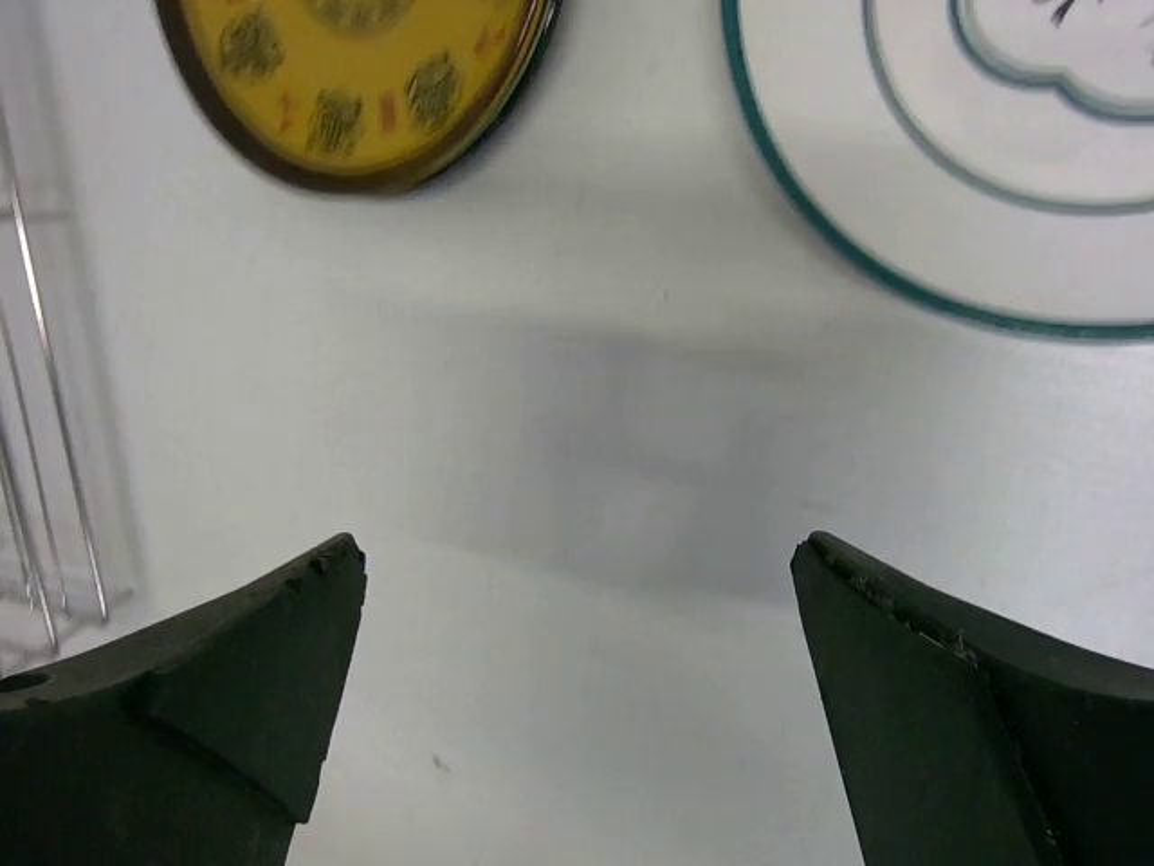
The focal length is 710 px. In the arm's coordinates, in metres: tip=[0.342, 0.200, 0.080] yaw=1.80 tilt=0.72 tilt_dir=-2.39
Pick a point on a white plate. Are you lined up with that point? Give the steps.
White plate: at (963, 143)
Where the gripper would land if lowered straight down: (683, 455)
Error right in the picture: about 0.072 m
Error up in the picture: about 0.090 m
Picture right, in the arm's axes = (cos(yaw), sin(yaw)) = (cos(1.80), sin(1.80)) = (-0.227, 0.974)
Picture up, in the arm's axes = (-sin(yaw), cos(yaw)) = (-0.974, -0.227)
Move = error right * picture right + error up * picture up = 0.072 * (-0.227, 0.974) + 0.090 * (-0.974, -0.227) = (-0.104, 0.050) m
Goal = tip + move = (0.342, 0.200) + (-0.104, 0.050) = (0.238, 0.250) m
Distance to move = sqrt((-0.104)^2 + 0.050^2) = 0.115 m
Lined up (within 0.02 m)? 0.115 >= 0.02, so no
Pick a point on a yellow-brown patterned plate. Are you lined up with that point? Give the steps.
Yellow-brown patterned plate: at (343, 94)
Where the gripper would land if lowered straight down: (683, 455)
Error right in the picture: about -0.111 m
Error up in the picture: about 0.115 m
Picture right, in the arm's axes = (cos(yaw), sin(yaw)) = (cos(1.80), sin(1.80)) = (-0.227, 0.974)
Picture up, in the arm's axes = (-sin(yaw), cos(yaw)) = (-0.974, -0.227)
Move = error right * picture right + error up * picture up = -0.111 * (-0.227, 0.974) + 0.115 * (-0.974, -0.227) = (-0.087, -0.134) m
Goal = tip + move = (0.342, 0.200) + (-0.087, -0.134) = (0.255, 0.066) m
Distance to move = sqrt((-0.087)^2 + (-0.134)^2) = 0.160 m
Lined up (within 0.02 m)? 0.160 >= 0.02, so no
